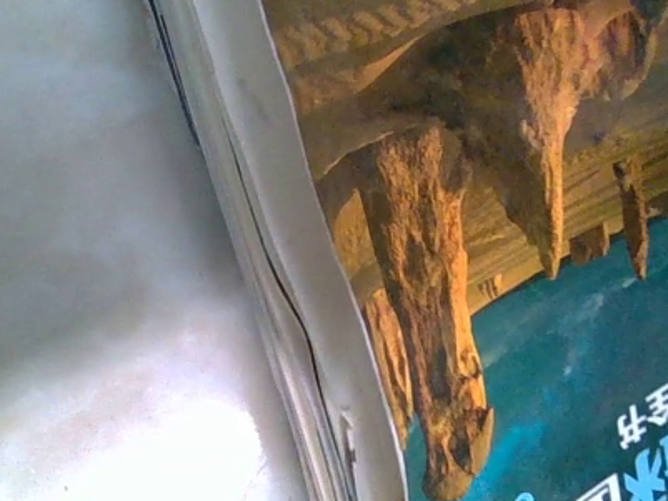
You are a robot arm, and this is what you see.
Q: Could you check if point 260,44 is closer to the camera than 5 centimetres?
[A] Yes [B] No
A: [B]
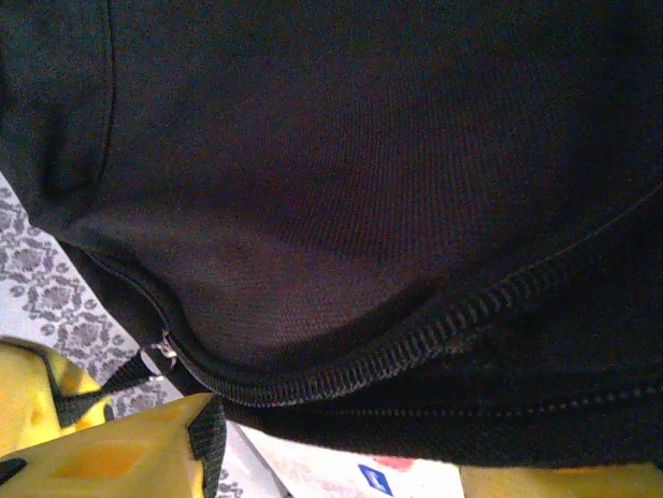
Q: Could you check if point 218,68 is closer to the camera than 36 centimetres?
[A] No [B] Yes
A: [B]
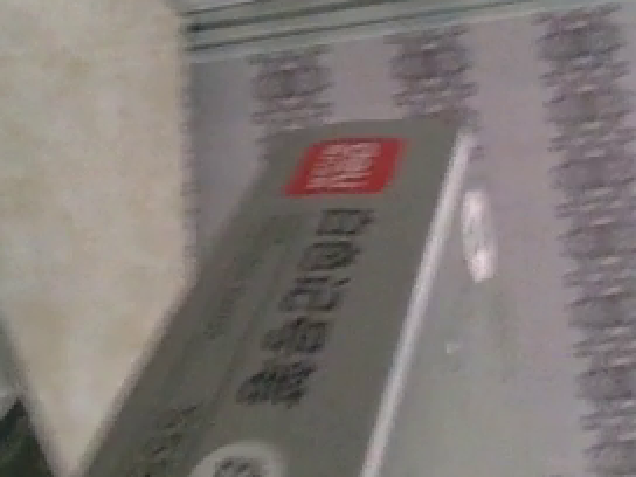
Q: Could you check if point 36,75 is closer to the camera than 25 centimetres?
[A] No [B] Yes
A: [A]
